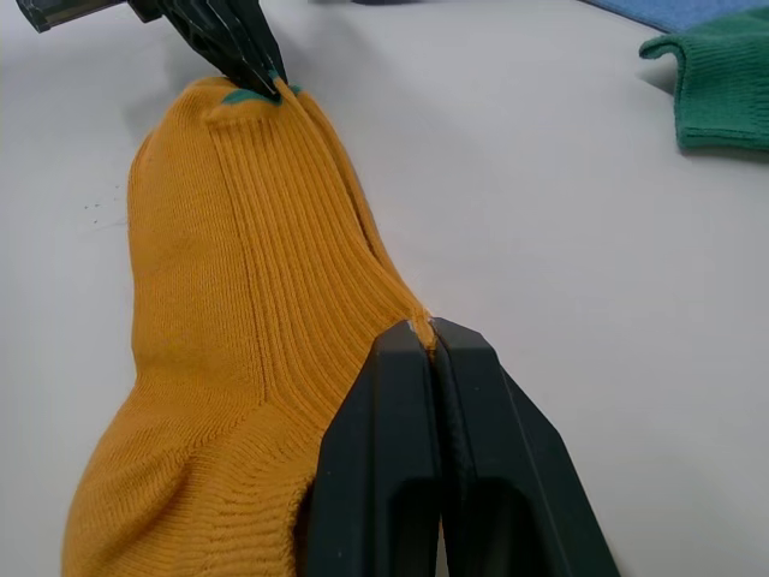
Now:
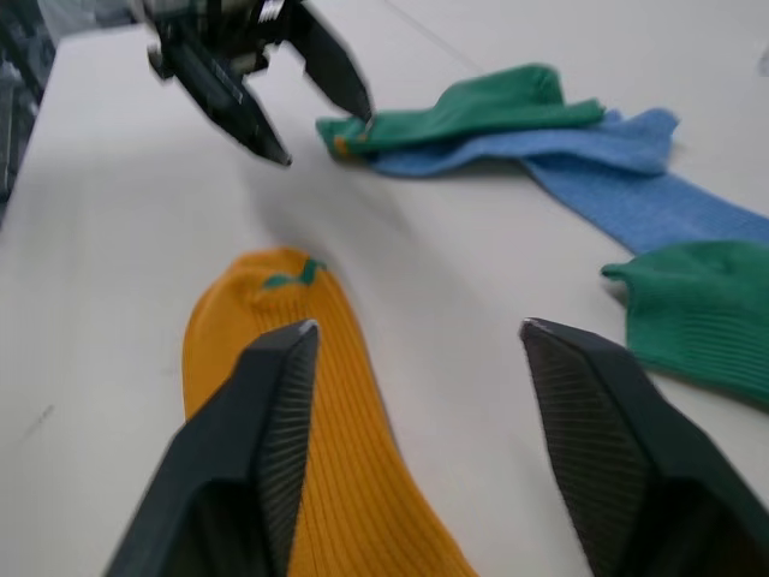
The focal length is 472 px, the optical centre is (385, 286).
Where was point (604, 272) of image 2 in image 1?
[646, 48]
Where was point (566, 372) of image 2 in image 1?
on the gripper
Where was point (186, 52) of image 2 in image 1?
out of view
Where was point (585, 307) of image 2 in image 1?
[620, 98]
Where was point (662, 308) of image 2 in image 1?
[725, 76]
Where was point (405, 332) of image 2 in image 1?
[392, 147]
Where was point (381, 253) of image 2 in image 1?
[363, 75]
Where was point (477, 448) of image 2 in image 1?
[486, 256]
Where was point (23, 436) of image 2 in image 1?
out of view
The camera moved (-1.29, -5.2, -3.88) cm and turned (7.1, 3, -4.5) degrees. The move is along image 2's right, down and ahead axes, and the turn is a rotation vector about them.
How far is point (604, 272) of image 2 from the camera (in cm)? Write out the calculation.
In image 1: (646, 48)
Lens distortion: small
Corrected for the turn = (646, 48) rotated by (-7.1, -3, 4.5) degrees = (617, 141)
Disparity in y = 141 - 272 = -131 px
Pixels from centre = 141 - 286 = -145 px
Depth = (focal length * move down - pixels from centre * move ahead) / disparity = (472 * (-5.2) - (-145) * (-3.88)) / (-131) = (-2454.4 - 562.6) / (-131) = -3017 / (-131) = 23.0 cm
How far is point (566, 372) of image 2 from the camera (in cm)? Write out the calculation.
In image 1: it moves with the camera, so can't triangulate
Depth by eye ~ 8.2 cm
